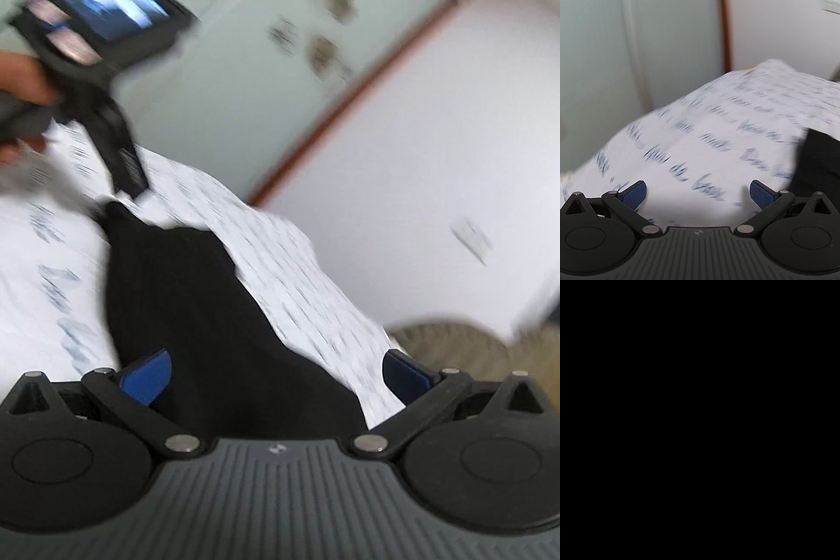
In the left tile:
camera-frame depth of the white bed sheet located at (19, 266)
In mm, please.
138 millimetres.
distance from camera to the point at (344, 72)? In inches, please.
The camera is 45.9 inches from the point at (344, 72).
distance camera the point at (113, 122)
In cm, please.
18.3 centimetres or so.
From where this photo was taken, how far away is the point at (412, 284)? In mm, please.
About 1089 millimetres.
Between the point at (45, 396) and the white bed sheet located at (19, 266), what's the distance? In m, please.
Around 0.122 metres, point to point.
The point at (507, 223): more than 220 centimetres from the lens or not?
No.
